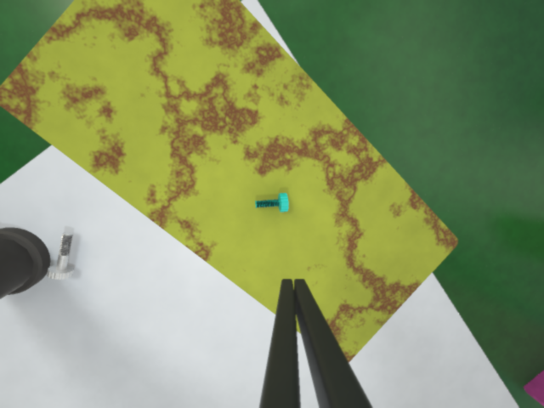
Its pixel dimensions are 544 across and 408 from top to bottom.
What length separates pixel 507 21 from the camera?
1.174 metres

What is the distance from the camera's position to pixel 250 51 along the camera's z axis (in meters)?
0.377

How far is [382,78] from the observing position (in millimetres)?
1127

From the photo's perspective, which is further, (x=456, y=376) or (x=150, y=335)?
(x=456, y=376)

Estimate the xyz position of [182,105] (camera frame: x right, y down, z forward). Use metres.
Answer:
(-0.125, -0.137, 0.375)

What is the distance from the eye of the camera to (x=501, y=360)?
1513 mm

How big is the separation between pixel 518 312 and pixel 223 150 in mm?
1902

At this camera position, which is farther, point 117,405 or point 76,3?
point 117,405

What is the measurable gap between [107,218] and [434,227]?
53.1 cm

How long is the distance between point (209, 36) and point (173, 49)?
5.2cm

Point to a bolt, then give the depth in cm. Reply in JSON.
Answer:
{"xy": [278, 202], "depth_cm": 40.2}

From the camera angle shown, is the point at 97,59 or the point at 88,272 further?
the point at 88,272

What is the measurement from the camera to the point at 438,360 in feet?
1.734

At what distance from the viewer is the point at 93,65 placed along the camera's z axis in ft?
1.146

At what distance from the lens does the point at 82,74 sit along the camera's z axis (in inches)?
13.74

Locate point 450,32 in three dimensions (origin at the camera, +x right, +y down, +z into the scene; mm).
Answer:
(760, -727, 1141)

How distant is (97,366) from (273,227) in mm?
350

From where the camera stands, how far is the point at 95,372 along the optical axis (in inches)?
16.55
